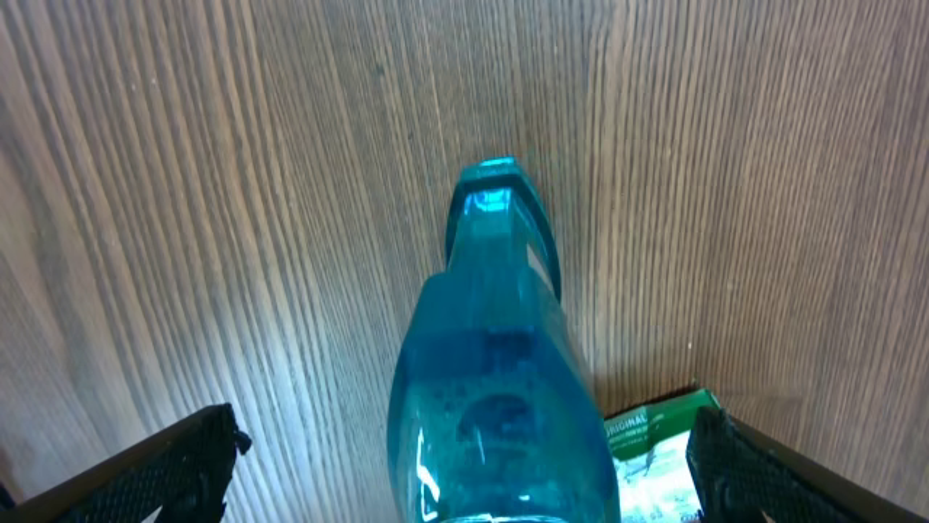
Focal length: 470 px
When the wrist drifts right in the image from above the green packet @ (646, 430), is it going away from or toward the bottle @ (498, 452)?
away from

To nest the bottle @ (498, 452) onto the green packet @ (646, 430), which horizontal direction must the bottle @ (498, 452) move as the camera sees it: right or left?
right

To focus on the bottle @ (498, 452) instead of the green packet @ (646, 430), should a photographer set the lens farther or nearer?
nearer

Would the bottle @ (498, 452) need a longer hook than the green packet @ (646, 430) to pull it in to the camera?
no

